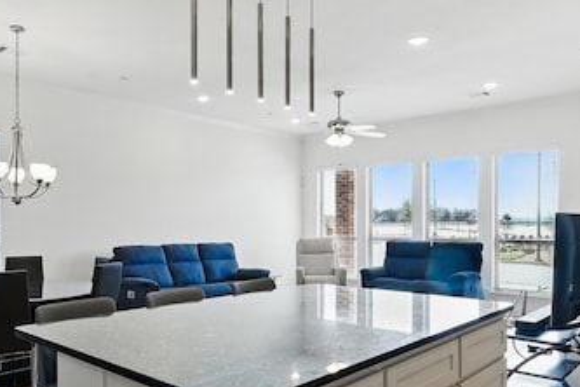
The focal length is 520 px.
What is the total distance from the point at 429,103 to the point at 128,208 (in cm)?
425

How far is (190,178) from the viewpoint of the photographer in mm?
7589

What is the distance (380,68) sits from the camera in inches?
219

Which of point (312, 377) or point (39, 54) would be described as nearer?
point (312, 377)

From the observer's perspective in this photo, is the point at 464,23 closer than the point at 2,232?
Yes

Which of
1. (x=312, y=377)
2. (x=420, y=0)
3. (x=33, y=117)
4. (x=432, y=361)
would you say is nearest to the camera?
(x=312, y=377)

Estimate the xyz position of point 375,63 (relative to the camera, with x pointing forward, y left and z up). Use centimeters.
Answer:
(537, -84, 129)

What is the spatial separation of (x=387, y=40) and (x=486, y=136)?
3.53 m

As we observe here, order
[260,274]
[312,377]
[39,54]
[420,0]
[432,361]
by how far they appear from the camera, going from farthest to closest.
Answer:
[260,274] → [39,54] → [420,0] → [432,361] → [312,377]

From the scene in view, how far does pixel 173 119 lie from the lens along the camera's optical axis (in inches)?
291

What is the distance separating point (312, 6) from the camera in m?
3.86

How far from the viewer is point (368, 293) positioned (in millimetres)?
3025

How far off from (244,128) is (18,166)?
4110 mm

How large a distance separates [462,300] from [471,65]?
11.2ft

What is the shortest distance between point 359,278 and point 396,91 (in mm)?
3045

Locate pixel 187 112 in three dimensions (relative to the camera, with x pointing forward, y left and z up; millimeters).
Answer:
(7466, 1480, 1149)

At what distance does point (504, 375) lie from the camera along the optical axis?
256 centimetres

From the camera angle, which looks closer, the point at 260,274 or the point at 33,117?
the point at 33,117

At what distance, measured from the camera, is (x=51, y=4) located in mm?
3767

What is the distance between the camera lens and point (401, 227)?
27.9 feet

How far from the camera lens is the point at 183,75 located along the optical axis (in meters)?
5.67

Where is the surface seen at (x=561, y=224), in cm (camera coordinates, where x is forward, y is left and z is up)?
(343, -171, -20)

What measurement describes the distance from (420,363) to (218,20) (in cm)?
318
